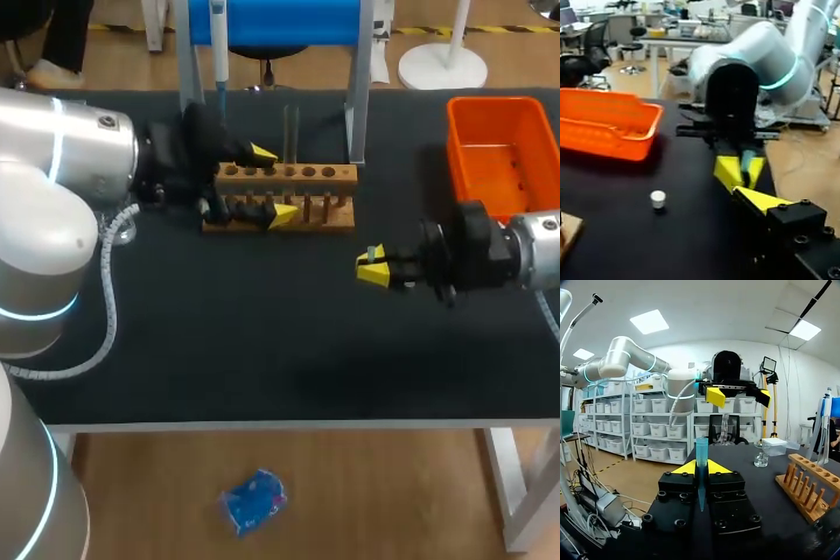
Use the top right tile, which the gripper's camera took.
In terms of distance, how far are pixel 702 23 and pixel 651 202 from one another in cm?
174.4

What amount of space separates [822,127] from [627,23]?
10.913 feet

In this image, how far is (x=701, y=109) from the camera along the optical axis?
341mm

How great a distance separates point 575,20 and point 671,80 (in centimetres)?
138.6

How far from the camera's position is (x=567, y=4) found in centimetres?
424.0

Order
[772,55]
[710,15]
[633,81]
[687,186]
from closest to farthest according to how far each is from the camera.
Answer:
[772,55], [687,186], [710,15], [633,81]

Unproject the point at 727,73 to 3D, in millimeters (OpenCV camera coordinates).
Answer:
(34, -77, 274)

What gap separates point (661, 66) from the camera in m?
3.374

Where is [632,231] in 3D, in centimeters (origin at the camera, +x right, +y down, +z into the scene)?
(-9.8, 14.7, 34.6)

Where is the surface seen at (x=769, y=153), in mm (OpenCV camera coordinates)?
(550, 121, 1841)

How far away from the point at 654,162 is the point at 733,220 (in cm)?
20.6

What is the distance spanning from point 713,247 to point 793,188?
137.0 cm

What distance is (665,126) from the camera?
0.607 m

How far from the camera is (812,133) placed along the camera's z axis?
2.132 metres

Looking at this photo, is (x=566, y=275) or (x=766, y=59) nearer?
(x=566, y=275)

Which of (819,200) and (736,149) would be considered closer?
(736,149)

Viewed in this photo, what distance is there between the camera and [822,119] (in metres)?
2.150

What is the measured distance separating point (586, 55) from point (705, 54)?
2162 mm

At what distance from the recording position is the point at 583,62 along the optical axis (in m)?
2.099

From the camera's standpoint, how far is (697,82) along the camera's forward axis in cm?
37.7

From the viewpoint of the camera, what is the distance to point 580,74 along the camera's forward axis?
2167 millimetres

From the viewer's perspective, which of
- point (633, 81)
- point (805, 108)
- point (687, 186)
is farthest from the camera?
point (633, 81)

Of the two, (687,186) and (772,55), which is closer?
(772,55)
